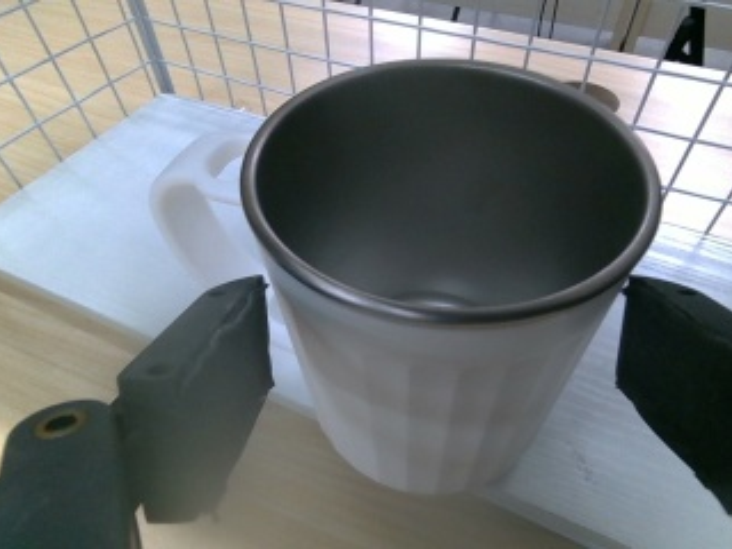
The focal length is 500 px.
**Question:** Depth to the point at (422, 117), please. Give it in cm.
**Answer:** About 13.9 cm from the camera.

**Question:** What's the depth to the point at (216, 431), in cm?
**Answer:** Roughly 7.7 cm from the viewpoint.

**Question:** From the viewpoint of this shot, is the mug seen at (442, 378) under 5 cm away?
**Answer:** No.

